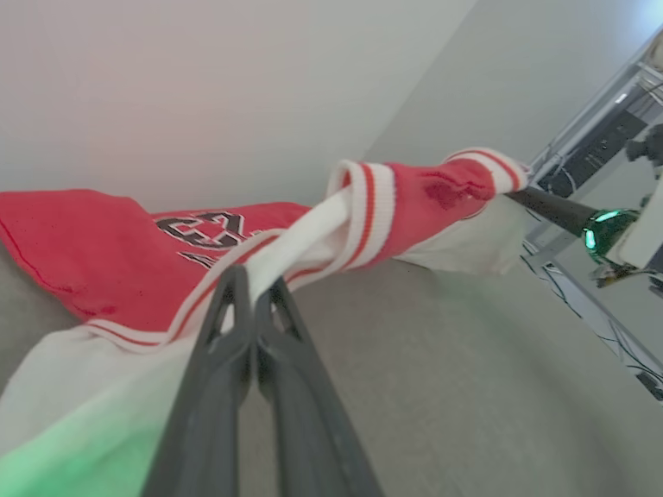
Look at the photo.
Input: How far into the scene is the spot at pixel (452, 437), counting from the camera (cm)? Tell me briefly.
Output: 36.6cm.
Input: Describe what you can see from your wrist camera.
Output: Your dark gripper fingers are at a piece of red and white clothing with striped trim, which is spread and lifted above a grey surface. On the right, another dark gripper with a green glow near its base is at the other end of the cloth. Pale walls stand behind, and some equipment and cables are visible at the right edge.
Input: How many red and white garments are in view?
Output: There is one red and white garment in view.
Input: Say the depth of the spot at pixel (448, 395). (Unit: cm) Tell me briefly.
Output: About 40.1cm.
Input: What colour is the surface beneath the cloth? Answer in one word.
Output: Grey
